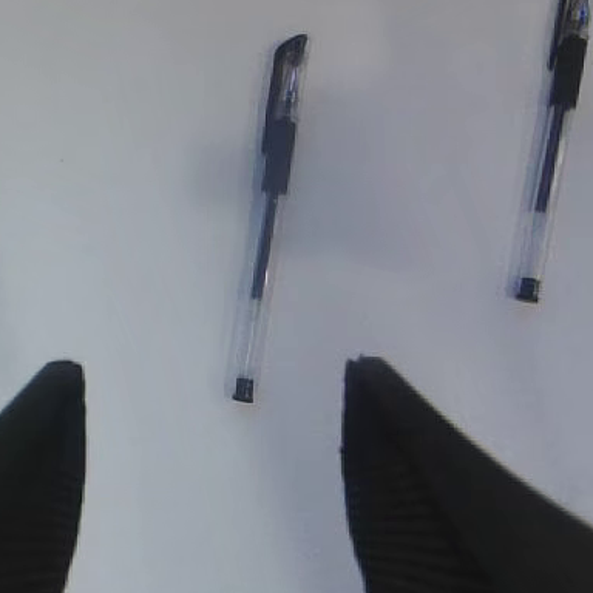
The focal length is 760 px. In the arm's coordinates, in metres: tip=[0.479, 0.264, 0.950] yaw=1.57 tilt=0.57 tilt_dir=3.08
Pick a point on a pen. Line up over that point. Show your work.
Pen: pixel (572, 33)
Spot straight below the gripper: (191, 384)
Error right in the picture: about 0.159 m
Error up in the picture: about 0.145 m
Picture right, in the arm's axes = (cos(yaw), sin(yaw)) = (cos(1.57), sin(1.57)) = (0.001, 1.000)
Picture up, in the arm's axes = (-sin(yaw), cos(yaw)) = (-1.000, 0.001)
Move = error right * picture right + error up * picture up = 0.159 * (0.001, 1.000) + 0.145 * (-1.000, 0.001) = (-0.145, 0.159) m
Target = tip + move = (0.479, 0.264) + (-0.145, 0.159) = (0.334, 0.423) m
Distance to move = sqrt((-0.145)^2 + 0.159^2) = 0.215 m
Lined up to begin with (within 0.02 m)? 0.215 >= 0.02, so no
